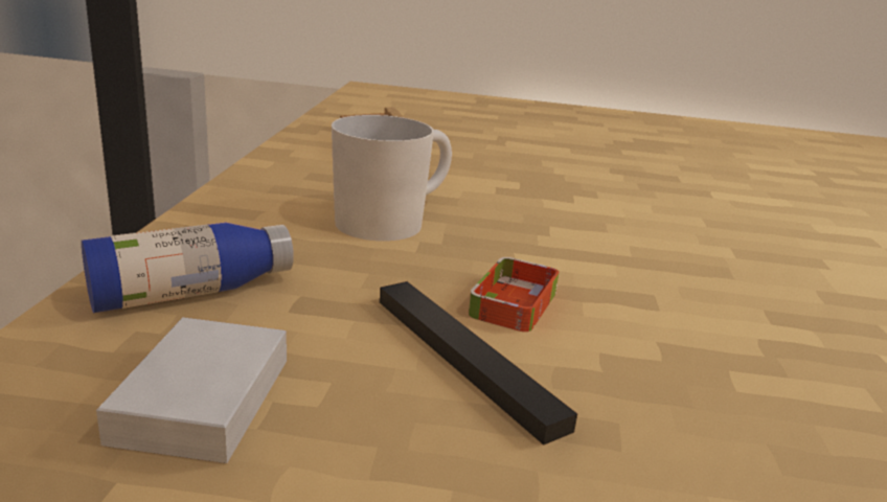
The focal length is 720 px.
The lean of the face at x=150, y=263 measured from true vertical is 32°.
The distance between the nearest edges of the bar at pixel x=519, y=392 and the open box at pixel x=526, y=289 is 2.2 cm.
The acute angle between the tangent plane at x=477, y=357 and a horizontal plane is 0°.
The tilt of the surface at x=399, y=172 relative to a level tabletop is 87°.
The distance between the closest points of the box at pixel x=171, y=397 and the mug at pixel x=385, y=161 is 17.4 cm.
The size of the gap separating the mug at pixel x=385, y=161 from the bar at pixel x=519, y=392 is 9.0 cm.
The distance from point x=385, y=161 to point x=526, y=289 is 13.6 cm.
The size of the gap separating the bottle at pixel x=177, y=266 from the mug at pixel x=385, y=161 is 7.5 cm.
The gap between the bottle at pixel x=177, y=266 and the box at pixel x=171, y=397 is 4.3 cm.
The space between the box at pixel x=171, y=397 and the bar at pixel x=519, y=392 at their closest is 7.8 cm.
